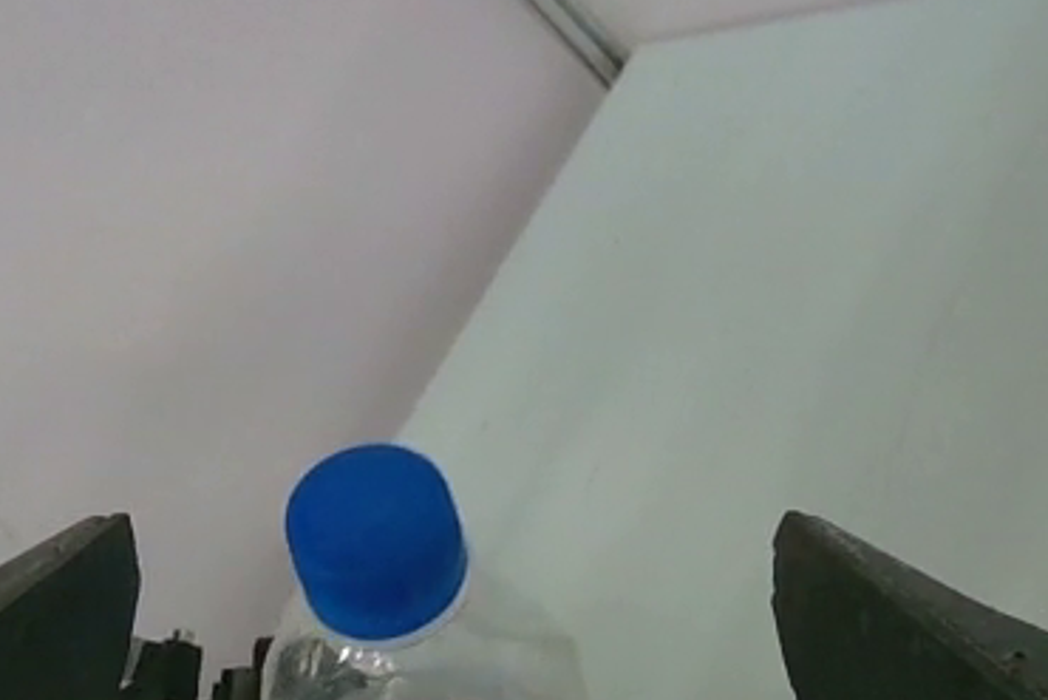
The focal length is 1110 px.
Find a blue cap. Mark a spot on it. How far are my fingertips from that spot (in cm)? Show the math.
Where the fingertips would meet: pixel (451, 540), depth ≈ 14.9 cm
Blue cap: pixel (375, 537), depth ≈ 18.5 cm
Ahead = object depth - fingertip depth = 18.5 - 14.9 = 3.6 cm
Right of the fingertips ≈ -1.3 cm
Down from the fingertips ≈ 0.4 cm
Straight-line distance = sqrt(ahead^2 + right^2 + down^2) = sqrt(3.6^2 + (-1.3)^2 + 0.4^2) = 3.8 cm
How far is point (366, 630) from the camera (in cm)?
19.6
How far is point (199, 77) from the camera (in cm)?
84.1
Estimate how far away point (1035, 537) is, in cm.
47.6
